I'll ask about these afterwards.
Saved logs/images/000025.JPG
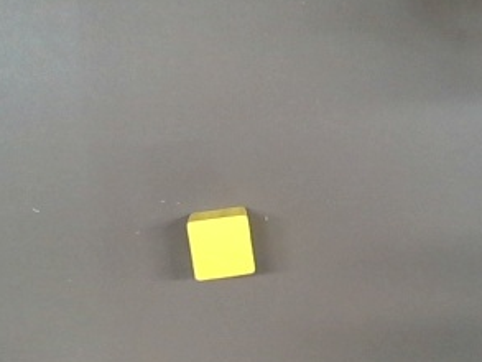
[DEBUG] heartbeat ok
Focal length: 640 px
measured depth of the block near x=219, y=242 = 510 mm.
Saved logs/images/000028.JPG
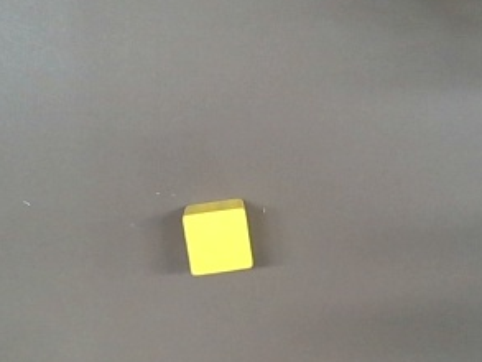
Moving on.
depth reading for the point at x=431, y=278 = 559 mm.
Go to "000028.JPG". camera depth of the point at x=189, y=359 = 562 mm.
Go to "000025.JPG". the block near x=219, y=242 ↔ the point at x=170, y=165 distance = 87 mm.
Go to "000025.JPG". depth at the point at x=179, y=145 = 550 mm.
